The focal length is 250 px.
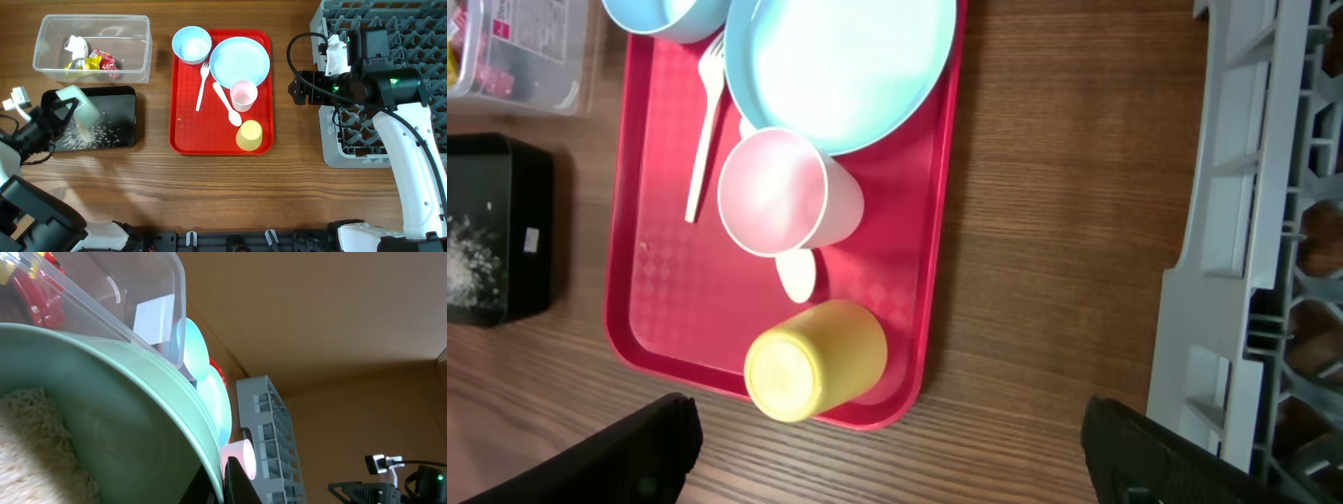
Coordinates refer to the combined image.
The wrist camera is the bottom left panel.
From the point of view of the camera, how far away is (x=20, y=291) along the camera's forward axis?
19.9 cm

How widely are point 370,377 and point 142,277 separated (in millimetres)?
1046

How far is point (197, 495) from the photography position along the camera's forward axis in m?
0.065

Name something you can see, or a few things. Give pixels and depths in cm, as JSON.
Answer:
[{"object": "bowl", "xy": [122, 409], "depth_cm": 11.7}]

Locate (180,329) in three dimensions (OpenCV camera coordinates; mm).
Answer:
(-53, -61, 316)

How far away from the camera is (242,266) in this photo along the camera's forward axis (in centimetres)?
53.7

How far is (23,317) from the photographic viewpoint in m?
0.215

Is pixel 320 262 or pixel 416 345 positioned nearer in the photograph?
pixel 320 262

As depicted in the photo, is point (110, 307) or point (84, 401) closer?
point (84, 401)

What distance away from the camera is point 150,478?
0.127 metres

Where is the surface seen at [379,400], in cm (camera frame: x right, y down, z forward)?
(66.6, 9.5, 107.6)

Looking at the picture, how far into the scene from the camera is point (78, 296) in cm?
17.9

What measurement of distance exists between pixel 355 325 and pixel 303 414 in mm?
509

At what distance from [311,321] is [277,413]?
32.6 centimetres

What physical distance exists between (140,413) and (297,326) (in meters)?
0.698

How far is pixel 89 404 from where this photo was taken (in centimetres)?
11.9

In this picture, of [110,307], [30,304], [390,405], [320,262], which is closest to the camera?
[30,304]

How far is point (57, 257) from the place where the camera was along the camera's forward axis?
285 millimetres
